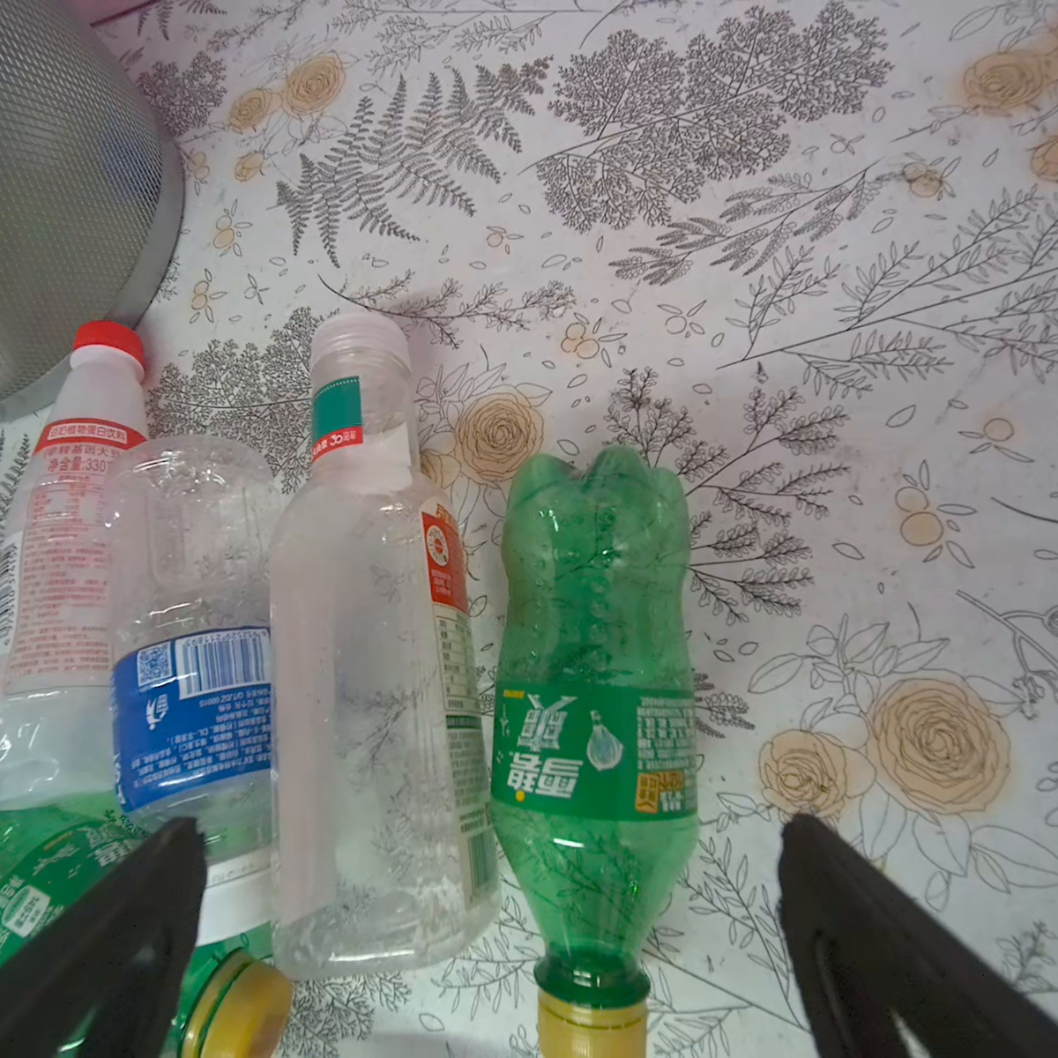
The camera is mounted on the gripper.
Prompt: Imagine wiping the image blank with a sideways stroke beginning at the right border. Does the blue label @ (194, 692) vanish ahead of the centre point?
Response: no

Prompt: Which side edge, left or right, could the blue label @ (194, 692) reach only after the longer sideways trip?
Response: right

